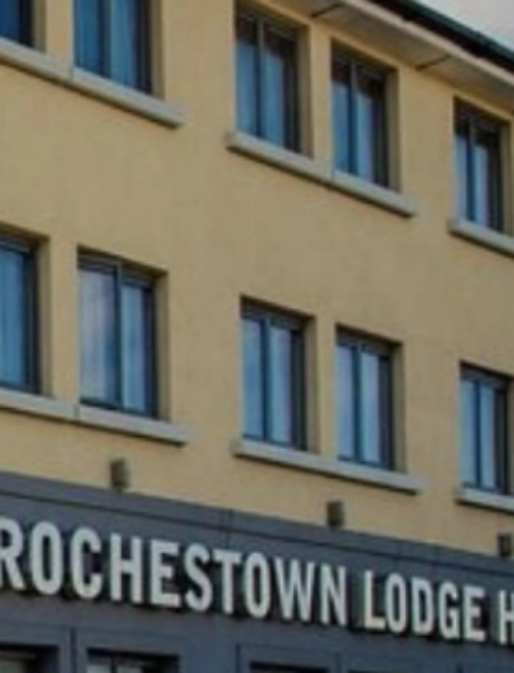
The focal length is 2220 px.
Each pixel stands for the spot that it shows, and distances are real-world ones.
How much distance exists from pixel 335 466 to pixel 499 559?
3.13m

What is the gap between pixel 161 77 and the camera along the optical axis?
66.2 ft

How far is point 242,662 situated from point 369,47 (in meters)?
6.75

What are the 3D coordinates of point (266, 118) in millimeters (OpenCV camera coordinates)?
(88, -2117, 21751)

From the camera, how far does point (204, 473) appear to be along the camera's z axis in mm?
19905

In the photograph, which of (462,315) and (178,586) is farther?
(462,315)

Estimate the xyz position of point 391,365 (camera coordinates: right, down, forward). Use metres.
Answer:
(1.38, 0.30, 22.87)

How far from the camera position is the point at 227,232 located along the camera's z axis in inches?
812

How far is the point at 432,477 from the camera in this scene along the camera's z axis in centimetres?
2301

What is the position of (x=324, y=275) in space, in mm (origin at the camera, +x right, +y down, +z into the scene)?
(655, -591, 21789)

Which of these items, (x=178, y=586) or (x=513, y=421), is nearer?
(x=178, y=586)

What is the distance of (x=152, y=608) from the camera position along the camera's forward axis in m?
19.0

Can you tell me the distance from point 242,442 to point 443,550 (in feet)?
11.5

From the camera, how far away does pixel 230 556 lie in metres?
19.9

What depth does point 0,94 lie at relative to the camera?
60.3 ft

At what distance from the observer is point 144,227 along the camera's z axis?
774 inches

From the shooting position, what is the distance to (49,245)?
18645 millimetres

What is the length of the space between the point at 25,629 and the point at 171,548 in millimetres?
1936

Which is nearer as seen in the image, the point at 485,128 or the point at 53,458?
the point at 53,458

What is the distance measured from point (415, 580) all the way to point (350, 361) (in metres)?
2.29

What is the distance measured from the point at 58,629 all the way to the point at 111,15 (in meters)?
5.59
